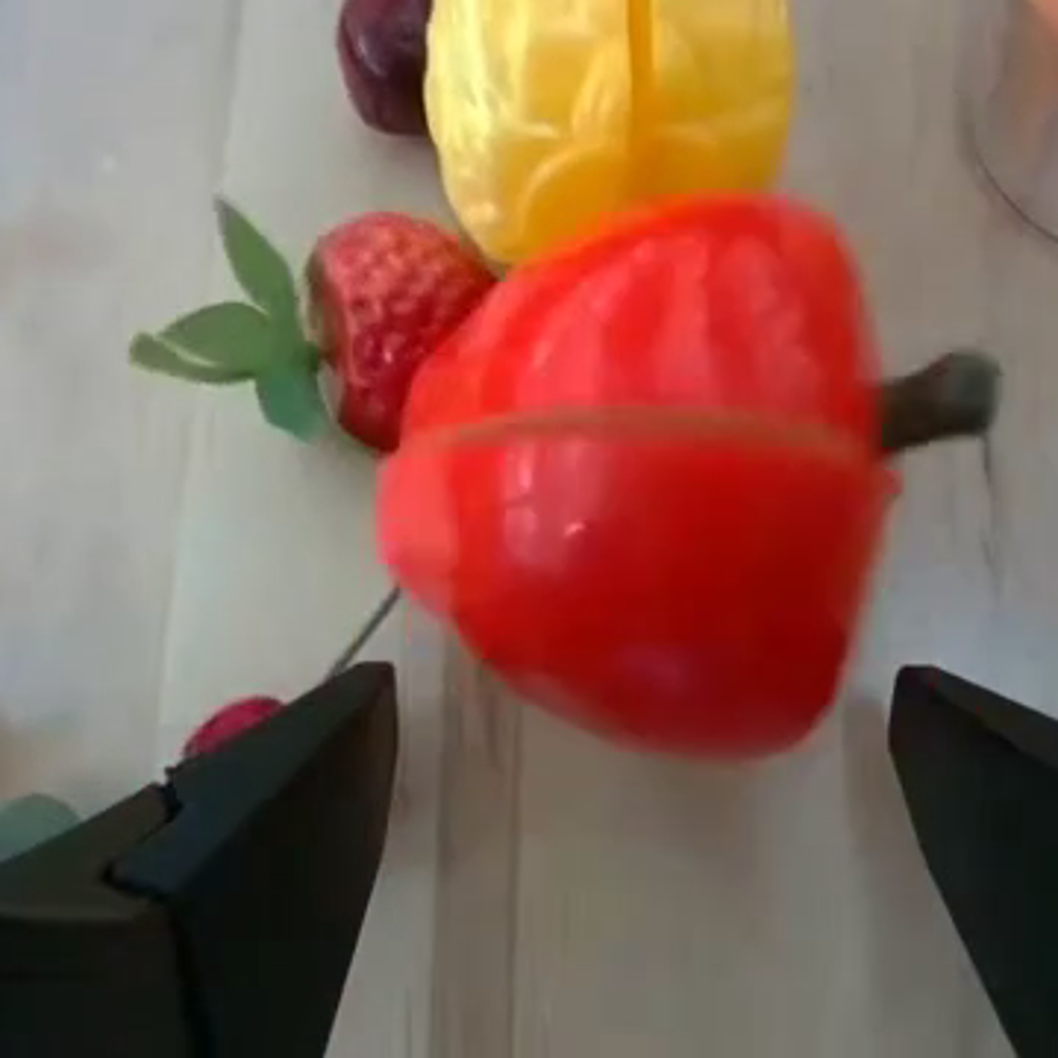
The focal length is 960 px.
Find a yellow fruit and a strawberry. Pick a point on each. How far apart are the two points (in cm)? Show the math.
Yellow fruit: pixel (606, 101), depth ~ 11.0 cm
Strawberry: pixel (398, 280), depth ~ 12.7 cm
Gap across the image ~ 3.1 cm
Depth gap = 12.7 - 11.0 = 1.7 cm
Straight-line distance = sqrt(gap across the image**2 + depth gap**2) = sqrt(3.1**2 + 1.7**2) = 3.5 cm
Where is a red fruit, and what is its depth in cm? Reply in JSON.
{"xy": [392, 69], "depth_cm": 14.3}
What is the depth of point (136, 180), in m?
0.166
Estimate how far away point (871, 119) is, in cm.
14.5
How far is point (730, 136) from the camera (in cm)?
11.6
